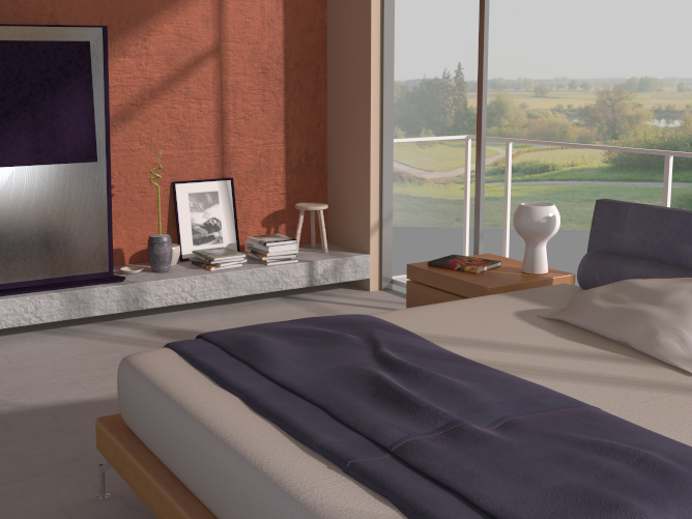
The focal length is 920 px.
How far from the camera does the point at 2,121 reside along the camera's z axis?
17.1 feet

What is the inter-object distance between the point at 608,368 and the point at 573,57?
2044 centimetres

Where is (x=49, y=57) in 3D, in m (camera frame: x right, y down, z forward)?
(-1.76, -1.20, 5.31)

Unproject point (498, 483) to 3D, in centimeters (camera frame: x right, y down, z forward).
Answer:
(36, 52, 220)

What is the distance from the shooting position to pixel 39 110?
5.31 metres

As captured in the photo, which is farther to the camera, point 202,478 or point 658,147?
point 658,147

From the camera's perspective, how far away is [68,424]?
13.4 feet

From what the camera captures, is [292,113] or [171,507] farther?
[292,113]

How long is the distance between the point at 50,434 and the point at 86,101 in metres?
2.29

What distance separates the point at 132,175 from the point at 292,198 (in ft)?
4.17

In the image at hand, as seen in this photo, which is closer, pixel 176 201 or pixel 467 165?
pixel 176 201

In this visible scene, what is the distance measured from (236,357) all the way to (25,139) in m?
2.80

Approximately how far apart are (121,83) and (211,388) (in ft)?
11.9

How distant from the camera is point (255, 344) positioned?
3.21m

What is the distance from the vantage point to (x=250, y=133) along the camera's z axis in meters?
6.55

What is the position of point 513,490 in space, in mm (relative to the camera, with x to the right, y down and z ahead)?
(382, 530, 2166)

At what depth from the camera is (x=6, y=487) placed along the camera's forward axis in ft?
11.4

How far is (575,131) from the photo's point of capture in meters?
22.7

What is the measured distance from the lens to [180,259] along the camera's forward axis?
6303 millimetres

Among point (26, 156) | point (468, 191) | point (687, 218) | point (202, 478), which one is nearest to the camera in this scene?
point (202, 478)

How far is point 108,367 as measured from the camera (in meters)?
4.90

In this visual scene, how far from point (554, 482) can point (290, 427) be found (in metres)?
0.73

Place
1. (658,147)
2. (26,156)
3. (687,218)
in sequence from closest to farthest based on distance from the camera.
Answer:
(687,218) < (26,156) < (658,147)
